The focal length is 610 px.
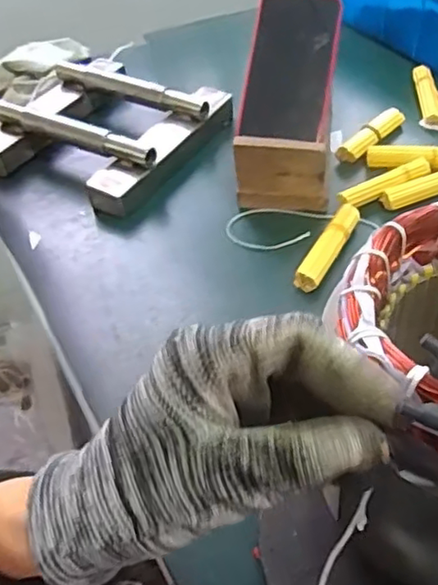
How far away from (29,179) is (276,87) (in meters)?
0.25

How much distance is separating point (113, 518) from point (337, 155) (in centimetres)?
47.9

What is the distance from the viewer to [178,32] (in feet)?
2.68

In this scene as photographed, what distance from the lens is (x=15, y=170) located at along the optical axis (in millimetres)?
630

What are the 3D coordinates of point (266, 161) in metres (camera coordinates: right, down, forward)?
(0.043, -0.111, 0.529)

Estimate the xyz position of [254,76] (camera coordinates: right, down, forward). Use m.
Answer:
(0.037, -0.206, 0.600)

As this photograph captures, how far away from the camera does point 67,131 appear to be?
59.7cm

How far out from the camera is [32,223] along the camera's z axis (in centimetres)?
57.1

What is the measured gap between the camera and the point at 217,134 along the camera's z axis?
0.65 m

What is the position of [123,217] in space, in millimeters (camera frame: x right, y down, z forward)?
(-82, -66, 574)

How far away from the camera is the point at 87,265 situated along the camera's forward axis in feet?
1.75

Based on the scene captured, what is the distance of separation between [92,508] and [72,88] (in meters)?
0.57

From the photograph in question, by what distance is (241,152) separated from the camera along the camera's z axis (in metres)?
0.52

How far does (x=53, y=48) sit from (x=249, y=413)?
0.63 m

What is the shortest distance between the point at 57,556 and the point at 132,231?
0.39m

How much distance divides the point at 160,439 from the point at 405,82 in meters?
0.63

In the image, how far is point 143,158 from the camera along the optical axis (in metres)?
0.57

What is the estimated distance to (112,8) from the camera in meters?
1.22
